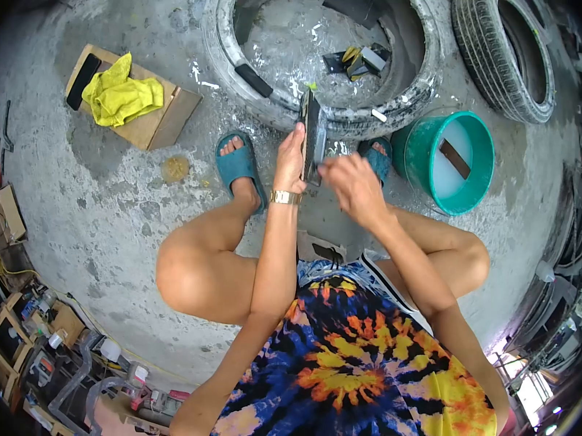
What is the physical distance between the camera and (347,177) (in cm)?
33.7

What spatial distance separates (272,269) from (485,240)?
3.769ft

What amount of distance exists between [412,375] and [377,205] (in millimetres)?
260

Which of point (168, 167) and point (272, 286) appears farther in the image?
point (168, 167)

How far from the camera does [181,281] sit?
248mm

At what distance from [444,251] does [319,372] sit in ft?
1.19

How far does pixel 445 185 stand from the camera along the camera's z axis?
0.52 metres

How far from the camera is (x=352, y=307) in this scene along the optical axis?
37.6cm

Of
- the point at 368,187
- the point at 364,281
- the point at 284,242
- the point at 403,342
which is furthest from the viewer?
the point at 364,281

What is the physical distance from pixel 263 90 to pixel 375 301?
450 millimetres

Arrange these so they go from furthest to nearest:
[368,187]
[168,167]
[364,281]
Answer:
[168,167] → [364,281] → [368,187]

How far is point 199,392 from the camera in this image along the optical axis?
19.8 centimetres

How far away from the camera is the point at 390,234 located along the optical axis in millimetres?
343

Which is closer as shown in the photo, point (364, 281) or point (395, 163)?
point (364, 281)

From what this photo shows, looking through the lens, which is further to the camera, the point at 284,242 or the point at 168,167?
the point at 168,167

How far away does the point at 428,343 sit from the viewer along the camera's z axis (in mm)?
231

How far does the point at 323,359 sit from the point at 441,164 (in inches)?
22.54

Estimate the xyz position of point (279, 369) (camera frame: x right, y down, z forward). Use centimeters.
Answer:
(-1.5, 18.3, 22.4)

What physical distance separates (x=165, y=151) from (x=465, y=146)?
0.94 meters

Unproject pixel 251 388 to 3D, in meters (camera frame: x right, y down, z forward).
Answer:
(-0.044, 0.193, 0.195)

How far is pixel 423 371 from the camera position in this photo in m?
0.18

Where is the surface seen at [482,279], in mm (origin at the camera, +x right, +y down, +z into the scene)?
(390, 127, 317)

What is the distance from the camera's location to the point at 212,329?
3.045ft
